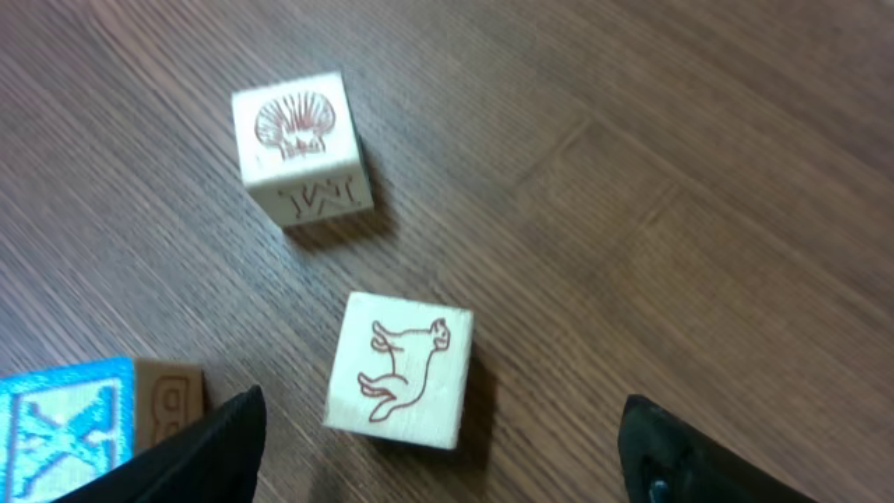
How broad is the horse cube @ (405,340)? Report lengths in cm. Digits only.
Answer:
2.9
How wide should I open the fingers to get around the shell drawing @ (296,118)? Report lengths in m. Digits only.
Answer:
0.021
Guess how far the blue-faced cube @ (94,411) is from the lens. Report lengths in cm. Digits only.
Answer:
9.6
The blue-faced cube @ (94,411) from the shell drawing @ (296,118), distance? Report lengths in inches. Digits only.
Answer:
3.2
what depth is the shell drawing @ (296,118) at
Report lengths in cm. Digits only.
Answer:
11.9
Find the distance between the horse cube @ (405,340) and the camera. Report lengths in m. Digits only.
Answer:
0.102
